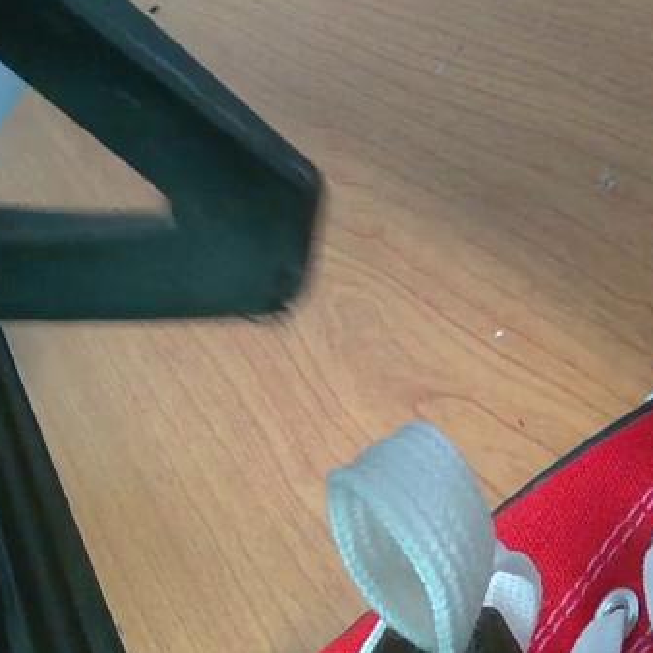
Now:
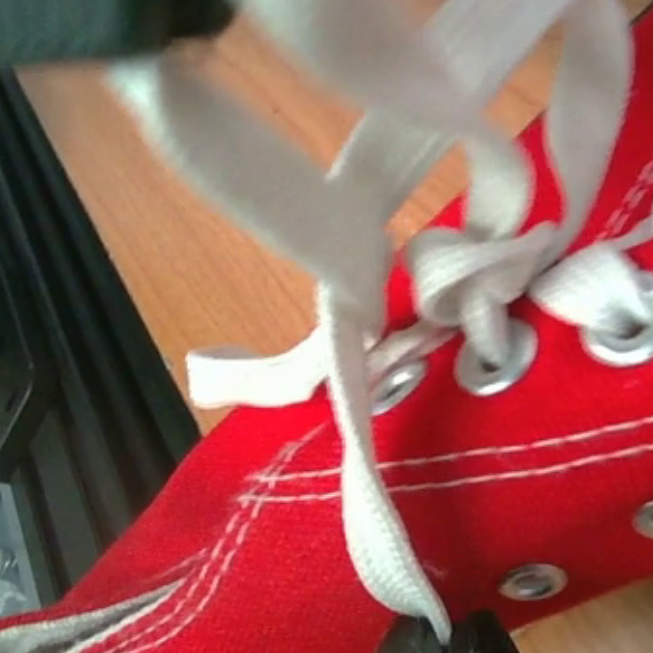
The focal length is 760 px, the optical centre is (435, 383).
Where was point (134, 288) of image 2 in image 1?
[90, 543]
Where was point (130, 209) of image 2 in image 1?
[92, 460]
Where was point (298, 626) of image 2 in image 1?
out of view
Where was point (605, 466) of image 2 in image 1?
out of view
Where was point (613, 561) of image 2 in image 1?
out of view
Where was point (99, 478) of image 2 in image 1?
out of view
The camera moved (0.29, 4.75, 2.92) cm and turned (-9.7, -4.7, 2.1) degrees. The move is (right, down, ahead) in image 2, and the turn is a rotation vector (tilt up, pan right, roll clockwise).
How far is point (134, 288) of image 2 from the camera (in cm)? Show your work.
In image 1: (90, 543)
Lens distortion: small
With the camera's turn undone = (90, 543) rotated by (9.7, 4.7, -2.1) degrees = (173, 420)
Shift in y = 420 - 288 = 132 px
Pixels from centre = 420 - 383 = 37 px
Depth = (focal length * move down - pixels from centre * move ahead) / shift = (760 * 4.75 - 37 * 2.92) / 132 = (3610 - 108.04) / 132 = 3501.96 / 132 = 26.5 cm
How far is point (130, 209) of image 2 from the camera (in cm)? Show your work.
In image 1: (92, 460)
Lens distortion: small
With the camera's turn undone = (92, 460) rotated by (9.7, 4.7, -2.1) degrees = (166, 342)
Shift in y = 342 - 209 = 133 px
Pixels from centre = 342 - 383 = -41 px
Depth = (focal length * move down - pixels from centre * move ahead) / shift = (760 * 4.75 - (-41) * 2.92) / 133 = (3610 - (-119.72)) / 133 = 3729.72 / 133 = 28.0 cm
